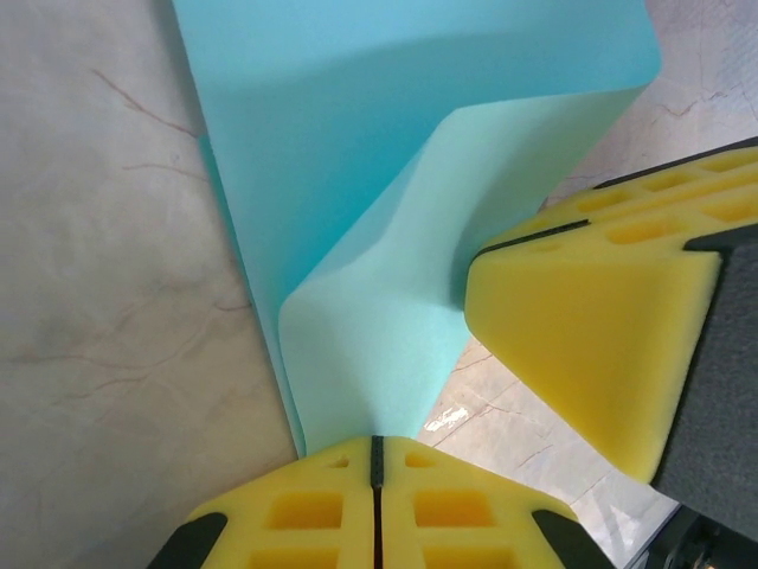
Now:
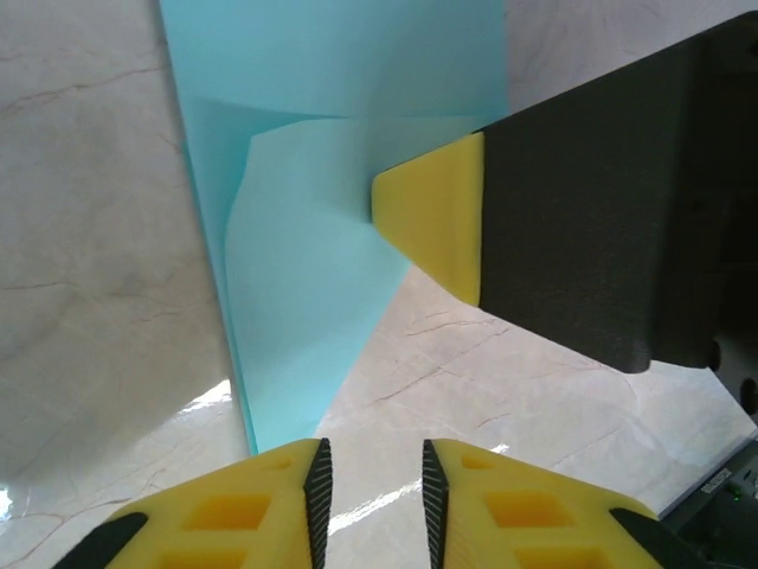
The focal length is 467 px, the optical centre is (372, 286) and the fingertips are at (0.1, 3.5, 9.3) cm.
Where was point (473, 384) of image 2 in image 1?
[520, 418]
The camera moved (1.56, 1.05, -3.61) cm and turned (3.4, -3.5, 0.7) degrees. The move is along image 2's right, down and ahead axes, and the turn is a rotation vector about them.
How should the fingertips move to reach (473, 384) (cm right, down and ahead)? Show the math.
Same point in image 1: (520, 418)
Lens distortion: small
Without the rotation = (520, 418) rotated by (-3.4, 3.5, -0.7) degrees = (557, 450)
Parallax in x = 557 - 473 = 84 px
Pixels from centre = 557 - 372 = 185 px
Depth = (focal length * move right - pixels from centre * move ahead) / parallax = (467 * 1.56 - 185 * (-3.61)) / 84 = (728.52 - (-667.85)) / 84 = 1396.37 / 84 = 16.6 cm
Right of the camera = (x - centre x) * depth / focal length = (473 - 372) * 16.6 / 467 = 3.6 cm
Down from the camera = (y - centre y) * depth / focal length = (384 - 286) * 16.6 / 467 = 3.5 cm
Offset = (right, down, depth) - fingertips = (3.6, 3.5, 16.6) - (0.1, 3.5, 9.3) = (3.5, 0.0, 7.3) cm
Between the fingers? no
